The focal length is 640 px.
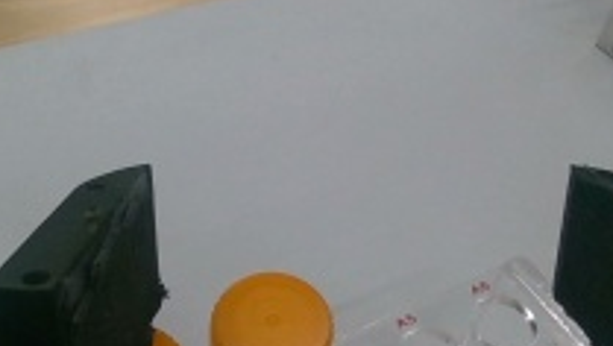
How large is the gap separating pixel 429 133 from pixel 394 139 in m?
0.020

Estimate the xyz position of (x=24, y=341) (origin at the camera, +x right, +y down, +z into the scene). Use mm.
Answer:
(-29, 17, 64)

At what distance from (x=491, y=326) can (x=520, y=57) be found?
19.6cm

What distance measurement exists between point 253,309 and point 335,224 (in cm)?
17.6

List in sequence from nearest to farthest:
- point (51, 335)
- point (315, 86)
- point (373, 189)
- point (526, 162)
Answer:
point (51, 335), point (373, 189), point (526, 162), point (315, 86)

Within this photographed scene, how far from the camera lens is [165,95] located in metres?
0.337

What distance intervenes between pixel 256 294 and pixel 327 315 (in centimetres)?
1.3

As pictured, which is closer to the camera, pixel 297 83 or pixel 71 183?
pixel 71 183

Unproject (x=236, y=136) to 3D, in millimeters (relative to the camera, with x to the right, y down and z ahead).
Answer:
(-35, -18, 319)

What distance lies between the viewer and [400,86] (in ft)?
1.172

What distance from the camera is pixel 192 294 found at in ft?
0.821

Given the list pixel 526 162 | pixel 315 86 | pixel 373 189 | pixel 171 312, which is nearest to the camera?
pixel 171 312

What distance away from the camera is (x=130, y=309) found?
0.080 metres

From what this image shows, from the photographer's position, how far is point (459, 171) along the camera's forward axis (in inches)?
12.28

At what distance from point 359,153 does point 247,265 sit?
0.087 m

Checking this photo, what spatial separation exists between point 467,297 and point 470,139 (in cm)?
10.0

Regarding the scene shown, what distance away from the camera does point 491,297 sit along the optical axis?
259mm

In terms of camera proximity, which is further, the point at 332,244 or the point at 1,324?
the point at 332,244

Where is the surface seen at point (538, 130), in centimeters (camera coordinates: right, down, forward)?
(12.1, -2.2, 33.8)

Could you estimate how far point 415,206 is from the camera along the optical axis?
29.3 cm

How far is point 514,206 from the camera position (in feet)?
0.975

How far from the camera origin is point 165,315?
0.797 ft

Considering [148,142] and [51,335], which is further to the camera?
[148,142]
